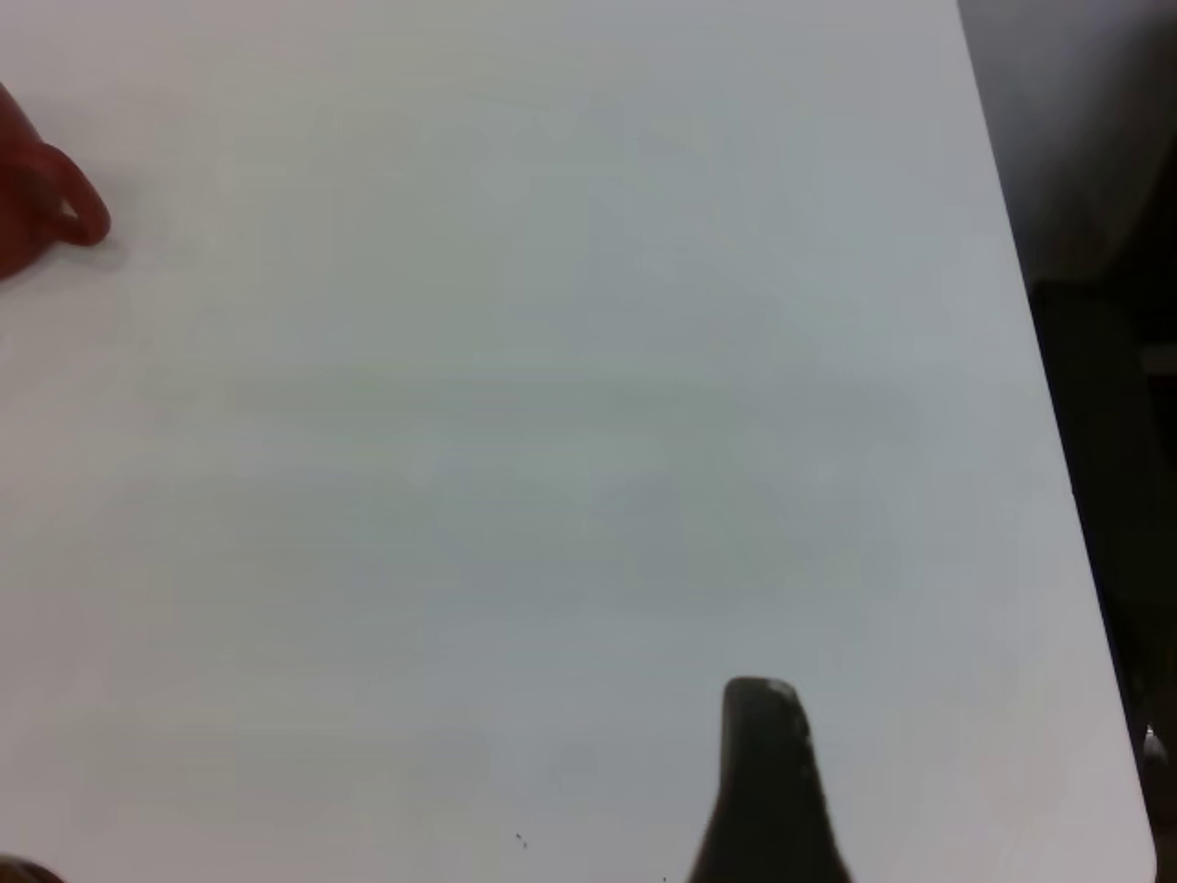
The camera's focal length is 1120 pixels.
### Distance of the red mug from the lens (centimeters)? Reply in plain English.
The camera is separated from the red mug by 53.8 centimetres.

